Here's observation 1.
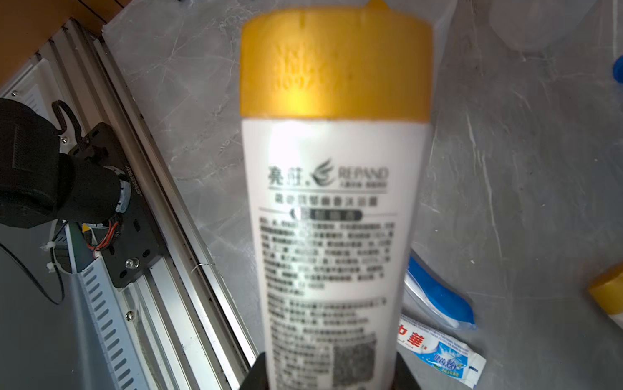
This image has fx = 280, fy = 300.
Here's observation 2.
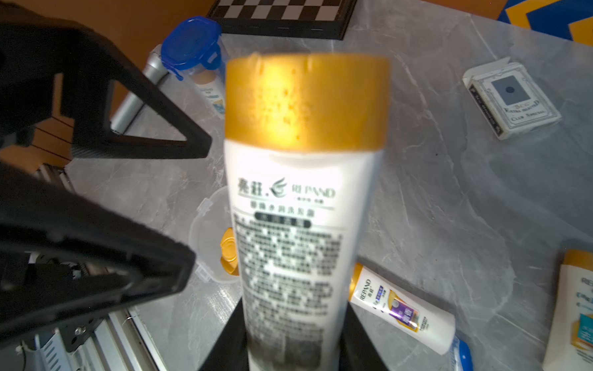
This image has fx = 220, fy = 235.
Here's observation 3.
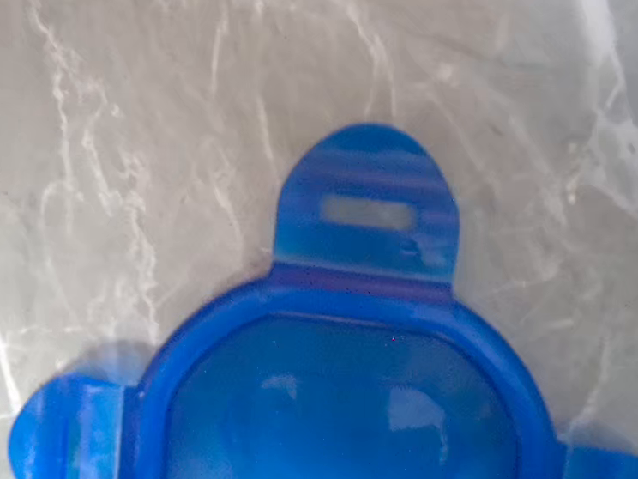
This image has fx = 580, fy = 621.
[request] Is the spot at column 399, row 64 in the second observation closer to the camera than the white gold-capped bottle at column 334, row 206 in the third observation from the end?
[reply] no
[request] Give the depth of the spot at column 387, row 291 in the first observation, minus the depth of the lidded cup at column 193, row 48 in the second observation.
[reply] -8.9 inches
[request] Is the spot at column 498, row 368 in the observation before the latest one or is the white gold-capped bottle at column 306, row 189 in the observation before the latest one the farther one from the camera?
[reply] the spot at column 498, row 368 in the observation before the latest one
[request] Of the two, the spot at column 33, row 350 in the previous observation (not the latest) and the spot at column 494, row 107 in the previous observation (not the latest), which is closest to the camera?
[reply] the spot at column 494, row 107 in the previous observation (not the latest)
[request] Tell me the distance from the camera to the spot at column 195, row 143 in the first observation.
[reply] 13.4 inches
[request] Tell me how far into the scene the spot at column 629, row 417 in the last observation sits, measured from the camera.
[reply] 4.3 inches
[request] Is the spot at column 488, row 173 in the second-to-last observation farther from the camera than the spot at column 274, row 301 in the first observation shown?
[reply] yes
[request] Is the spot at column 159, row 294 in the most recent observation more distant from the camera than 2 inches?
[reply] yes
